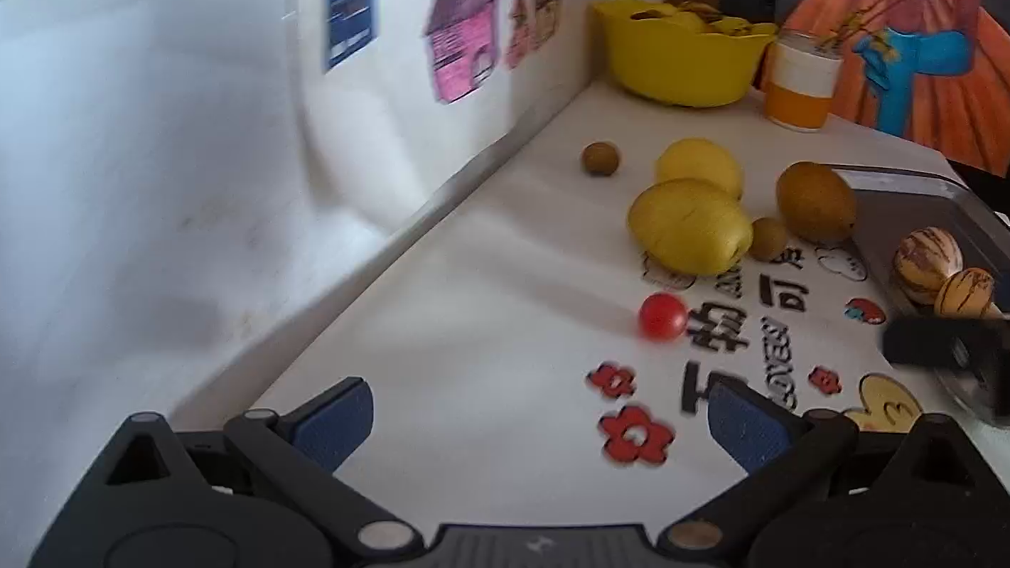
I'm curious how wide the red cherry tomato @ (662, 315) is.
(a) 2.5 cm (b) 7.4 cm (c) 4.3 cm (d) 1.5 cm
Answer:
a
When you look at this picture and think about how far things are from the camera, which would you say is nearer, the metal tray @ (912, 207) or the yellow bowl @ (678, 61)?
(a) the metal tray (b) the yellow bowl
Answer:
a
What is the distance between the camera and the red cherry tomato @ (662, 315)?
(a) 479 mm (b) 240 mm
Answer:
b
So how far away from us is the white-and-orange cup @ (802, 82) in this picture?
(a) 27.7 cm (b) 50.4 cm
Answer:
b
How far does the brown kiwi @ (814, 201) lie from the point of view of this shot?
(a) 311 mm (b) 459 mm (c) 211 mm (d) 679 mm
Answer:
a
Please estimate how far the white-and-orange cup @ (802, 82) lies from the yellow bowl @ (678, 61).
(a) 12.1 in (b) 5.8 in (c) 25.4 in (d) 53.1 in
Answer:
b
